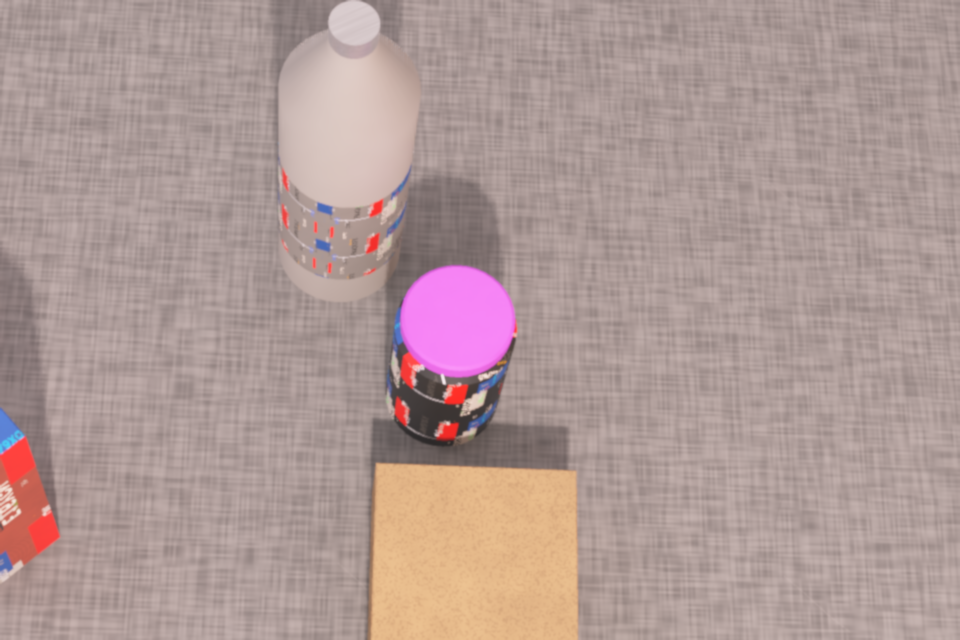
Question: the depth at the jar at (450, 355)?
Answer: 4.2 ft

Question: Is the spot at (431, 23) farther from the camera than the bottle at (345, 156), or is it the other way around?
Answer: the spot at (431, 23)

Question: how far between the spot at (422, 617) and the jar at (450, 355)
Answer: 0.6 ft

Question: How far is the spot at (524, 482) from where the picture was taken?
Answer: 4.4 ft

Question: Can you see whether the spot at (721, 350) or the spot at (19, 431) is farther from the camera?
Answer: the spot at (721, 350)

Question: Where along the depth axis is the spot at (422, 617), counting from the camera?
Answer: 4.3 ft

